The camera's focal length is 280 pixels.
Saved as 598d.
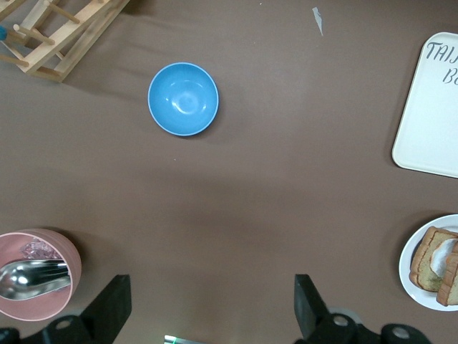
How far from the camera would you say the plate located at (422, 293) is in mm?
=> 598
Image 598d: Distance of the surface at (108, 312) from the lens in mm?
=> 124
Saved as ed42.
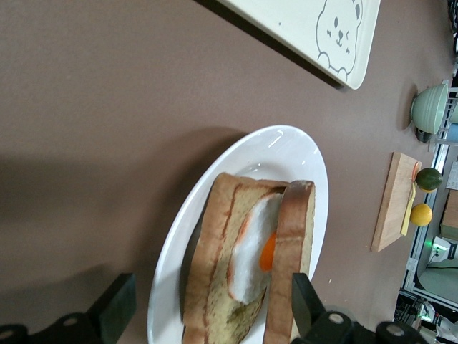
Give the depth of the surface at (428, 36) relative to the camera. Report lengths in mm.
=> 643
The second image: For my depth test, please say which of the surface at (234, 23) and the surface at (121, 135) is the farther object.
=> surface at (234, 23)
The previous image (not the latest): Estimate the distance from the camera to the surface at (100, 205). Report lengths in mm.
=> 619
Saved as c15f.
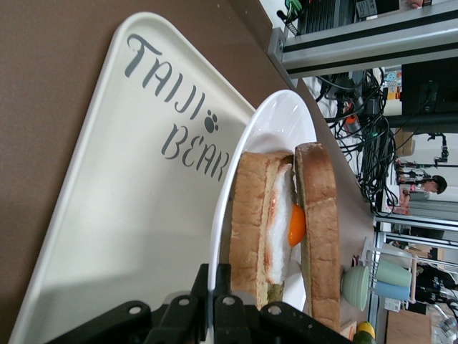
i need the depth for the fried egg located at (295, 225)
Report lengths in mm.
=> 190
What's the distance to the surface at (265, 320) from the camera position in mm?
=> 105
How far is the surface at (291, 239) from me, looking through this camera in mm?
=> 191
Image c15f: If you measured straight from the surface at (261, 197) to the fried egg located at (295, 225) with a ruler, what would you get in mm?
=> 47
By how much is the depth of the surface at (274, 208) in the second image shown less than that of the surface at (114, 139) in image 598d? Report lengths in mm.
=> 384
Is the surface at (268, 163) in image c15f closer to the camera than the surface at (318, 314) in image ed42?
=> No
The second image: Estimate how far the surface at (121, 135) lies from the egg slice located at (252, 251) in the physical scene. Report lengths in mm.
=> 114
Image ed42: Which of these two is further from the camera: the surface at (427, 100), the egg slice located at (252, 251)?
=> surface at (427, 100)
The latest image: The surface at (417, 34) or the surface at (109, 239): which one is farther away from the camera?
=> surface at (417, 34)
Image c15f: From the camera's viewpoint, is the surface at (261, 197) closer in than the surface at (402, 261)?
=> Yes
